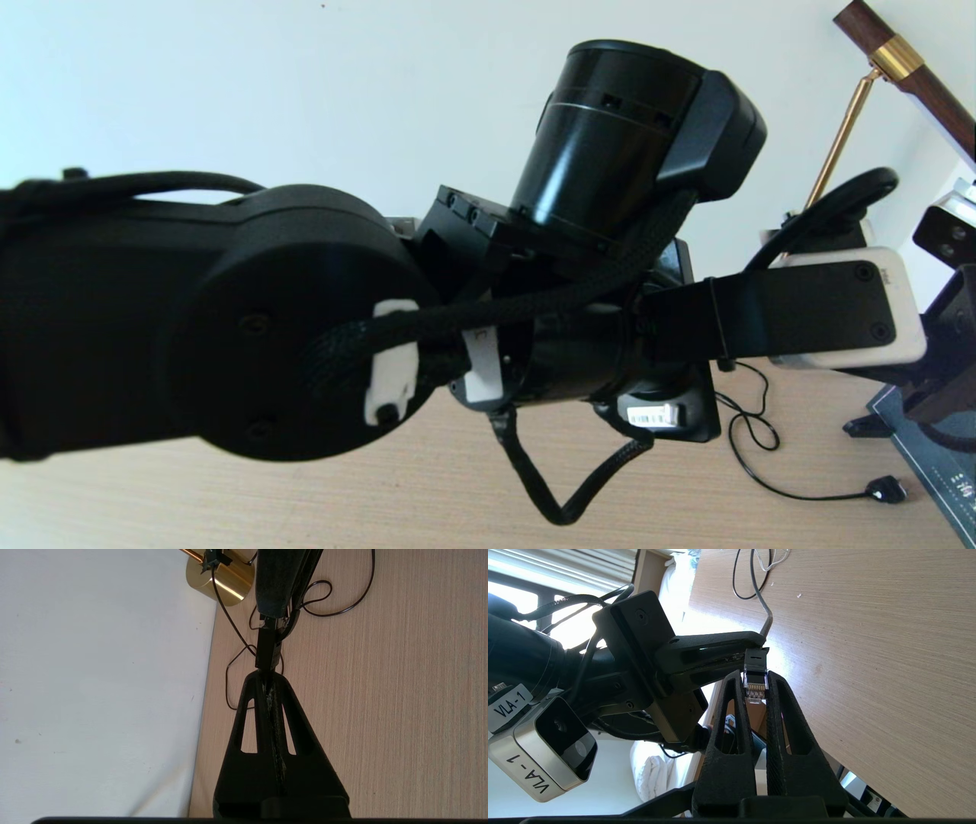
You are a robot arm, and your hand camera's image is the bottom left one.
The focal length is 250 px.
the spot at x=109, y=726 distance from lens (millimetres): 463
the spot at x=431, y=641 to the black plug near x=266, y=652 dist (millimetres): 329
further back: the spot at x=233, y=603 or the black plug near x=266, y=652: spot at x=233, y=603
